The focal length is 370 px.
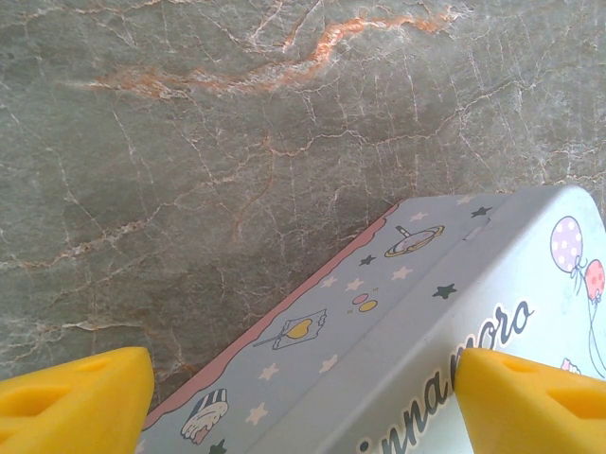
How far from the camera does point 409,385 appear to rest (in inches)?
3.26

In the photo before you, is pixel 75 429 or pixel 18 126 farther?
pixel 18 126

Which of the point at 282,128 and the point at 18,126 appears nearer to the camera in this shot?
the point at 18,126

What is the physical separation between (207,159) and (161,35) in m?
0.045

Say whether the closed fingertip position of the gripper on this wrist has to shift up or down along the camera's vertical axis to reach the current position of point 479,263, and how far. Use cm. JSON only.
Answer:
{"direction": "up", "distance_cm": 2.5}

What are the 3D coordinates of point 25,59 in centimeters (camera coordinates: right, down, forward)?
(-8.4, -5.2, 11.4)

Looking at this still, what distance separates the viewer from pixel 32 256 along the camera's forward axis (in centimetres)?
11.6

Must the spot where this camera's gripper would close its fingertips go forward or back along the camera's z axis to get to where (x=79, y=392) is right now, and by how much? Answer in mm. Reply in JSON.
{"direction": "back", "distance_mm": 26}

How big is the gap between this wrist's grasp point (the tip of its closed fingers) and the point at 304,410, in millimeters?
12

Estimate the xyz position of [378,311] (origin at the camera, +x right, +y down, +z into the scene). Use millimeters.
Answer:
(23, 24, 106)

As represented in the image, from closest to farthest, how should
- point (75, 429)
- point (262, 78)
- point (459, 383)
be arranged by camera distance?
point (75, 429) → point (459, 383) → point (262, 78)

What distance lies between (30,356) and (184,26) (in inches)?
4.82

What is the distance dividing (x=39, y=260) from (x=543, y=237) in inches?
5.95

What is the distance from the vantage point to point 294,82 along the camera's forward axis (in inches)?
5.98

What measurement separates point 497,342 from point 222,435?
75 mm

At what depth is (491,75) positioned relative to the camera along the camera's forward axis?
0.201 metres

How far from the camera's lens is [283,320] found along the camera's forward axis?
5.35 inches

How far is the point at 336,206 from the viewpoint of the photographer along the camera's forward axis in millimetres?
163

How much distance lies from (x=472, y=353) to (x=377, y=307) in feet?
0.094

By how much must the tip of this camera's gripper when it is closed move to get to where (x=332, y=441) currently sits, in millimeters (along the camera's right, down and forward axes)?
(6, 8, -19)

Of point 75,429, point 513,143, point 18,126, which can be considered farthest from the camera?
point 513,143

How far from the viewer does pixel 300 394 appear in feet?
0.303

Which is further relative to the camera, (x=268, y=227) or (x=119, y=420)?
(x=268, y=227)

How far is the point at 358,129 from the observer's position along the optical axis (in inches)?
6.53

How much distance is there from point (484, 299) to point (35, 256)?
0.435 ft

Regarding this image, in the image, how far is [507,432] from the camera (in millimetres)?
72

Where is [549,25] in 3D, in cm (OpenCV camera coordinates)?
(15.0, -12.1, 22.0)
